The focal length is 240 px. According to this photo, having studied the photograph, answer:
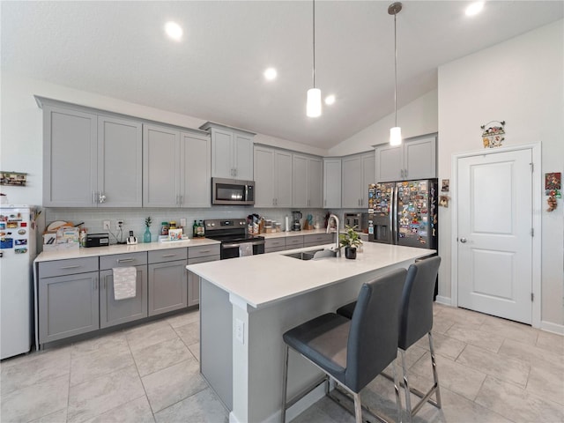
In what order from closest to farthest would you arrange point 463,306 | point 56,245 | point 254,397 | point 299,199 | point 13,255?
1. point 254,397
2. point 13,255
3. point 56,245
4. point 463,306
5. point 299,199

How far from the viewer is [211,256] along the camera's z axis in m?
3.27

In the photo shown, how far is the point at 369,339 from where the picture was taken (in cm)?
114

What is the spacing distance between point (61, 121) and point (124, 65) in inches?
34.9

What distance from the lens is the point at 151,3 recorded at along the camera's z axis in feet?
6.97

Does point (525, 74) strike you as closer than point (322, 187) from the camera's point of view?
Yes

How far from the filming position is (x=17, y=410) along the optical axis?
5.36 ft

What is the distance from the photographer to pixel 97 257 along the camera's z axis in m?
2.49

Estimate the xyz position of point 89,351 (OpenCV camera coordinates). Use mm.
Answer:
(-1845, 1338, 2316)

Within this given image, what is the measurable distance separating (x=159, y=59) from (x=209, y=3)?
86 cm

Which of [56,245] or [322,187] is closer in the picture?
[56,245]

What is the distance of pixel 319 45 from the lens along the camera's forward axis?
2889mm

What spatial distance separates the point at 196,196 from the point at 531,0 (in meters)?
4.34

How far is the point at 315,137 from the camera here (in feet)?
17.0

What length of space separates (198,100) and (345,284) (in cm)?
312

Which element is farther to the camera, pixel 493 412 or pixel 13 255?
pixel 13 255

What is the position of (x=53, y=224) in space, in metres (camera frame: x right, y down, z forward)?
(-2.54, 0.14, 2.68)

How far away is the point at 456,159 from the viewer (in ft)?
10.9

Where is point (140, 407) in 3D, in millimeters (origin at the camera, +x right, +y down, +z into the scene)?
(-975, 1352, 1667)

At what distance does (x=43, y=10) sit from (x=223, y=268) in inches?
105

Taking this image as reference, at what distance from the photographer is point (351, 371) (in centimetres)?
111

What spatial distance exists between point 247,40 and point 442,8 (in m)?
2.11

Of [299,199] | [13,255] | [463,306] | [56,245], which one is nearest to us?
[13,255]
